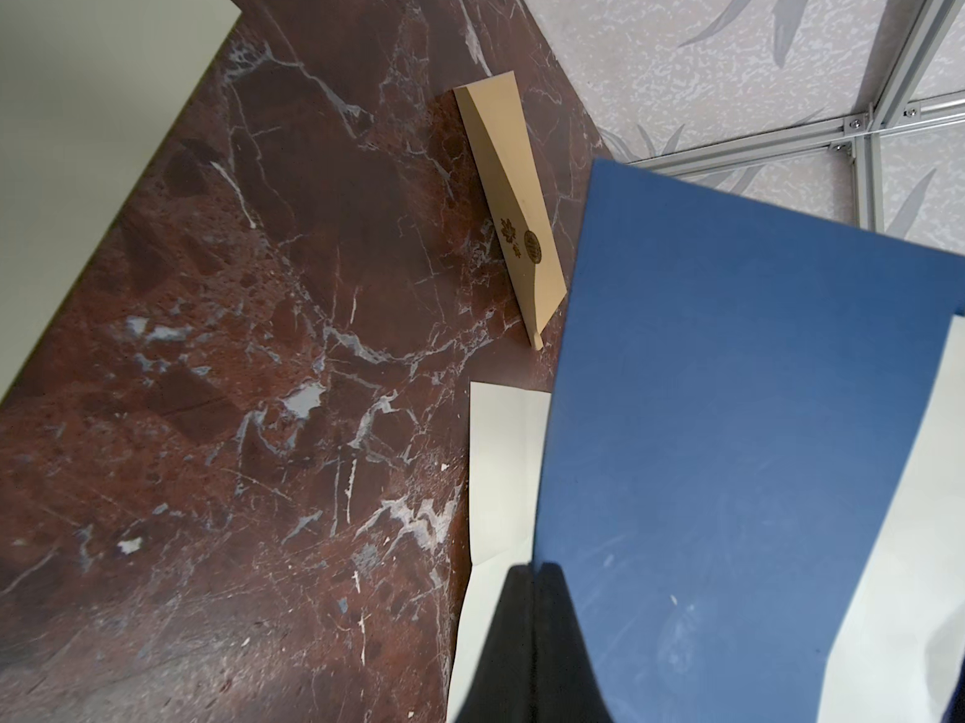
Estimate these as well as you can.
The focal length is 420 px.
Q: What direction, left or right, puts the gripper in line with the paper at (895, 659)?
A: Right, no doubt.
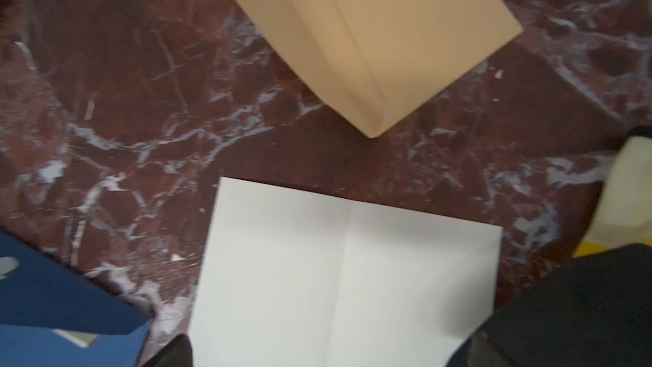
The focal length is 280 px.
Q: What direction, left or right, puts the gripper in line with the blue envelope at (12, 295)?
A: Left, no doubt.
